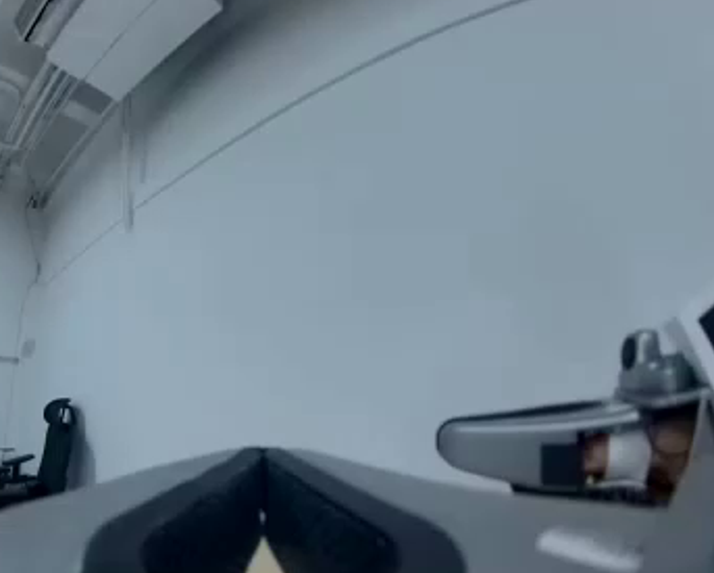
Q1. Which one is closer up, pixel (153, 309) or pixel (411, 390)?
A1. Pixel (411, 390)

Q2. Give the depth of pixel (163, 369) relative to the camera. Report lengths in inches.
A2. Roughly 39.5 inches

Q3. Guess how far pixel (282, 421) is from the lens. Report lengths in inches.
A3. Roughly 31.6 inches

